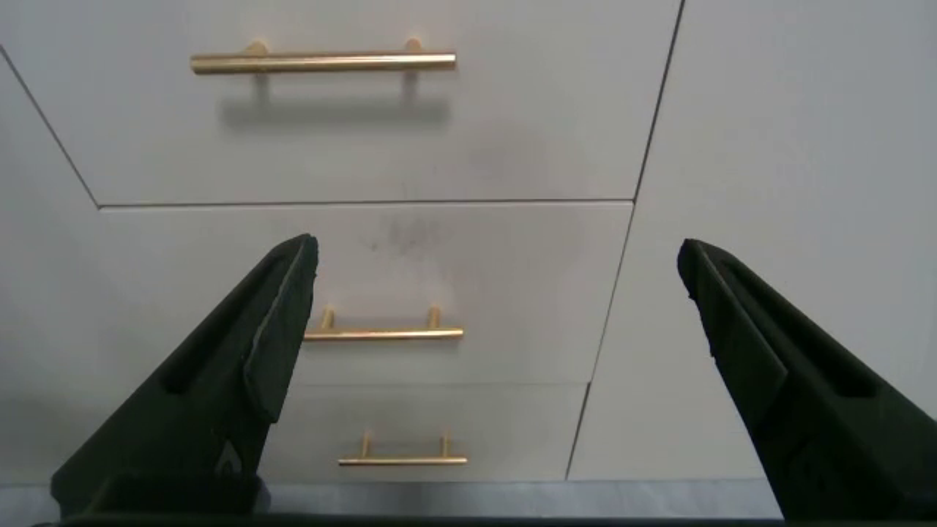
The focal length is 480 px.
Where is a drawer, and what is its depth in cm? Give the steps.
Position in the image: (521, 126)
Edge pixels: (38, 102), (655, 102)
Span in pixels = 655 − 38 = 617 px
True span ≈ 42.2 cm
Distance from the camera = focal length × true span / span in pixels = 480 × 42.2 / 617 = 32.8 cm
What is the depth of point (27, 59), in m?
0.30
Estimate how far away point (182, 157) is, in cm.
34.6
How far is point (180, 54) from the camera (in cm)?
30.2
